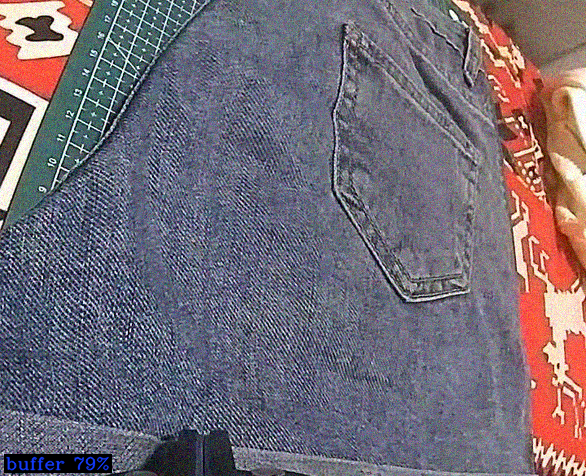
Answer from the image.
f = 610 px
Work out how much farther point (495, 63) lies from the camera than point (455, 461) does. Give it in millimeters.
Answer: Something like 261 mm.
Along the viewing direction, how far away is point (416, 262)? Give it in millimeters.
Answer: Roughly 275 mm from the viewpoint.
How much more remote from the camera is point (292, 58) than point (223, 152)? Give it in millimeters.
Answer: My estimate is 42 mm.
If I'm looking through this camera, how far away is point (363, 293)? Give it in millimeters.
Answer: 243 mm or so.
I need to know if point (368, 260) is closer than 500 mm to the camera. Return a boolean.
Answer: True
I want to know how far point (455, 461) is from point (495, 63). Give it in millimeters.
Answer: About 385 mm.
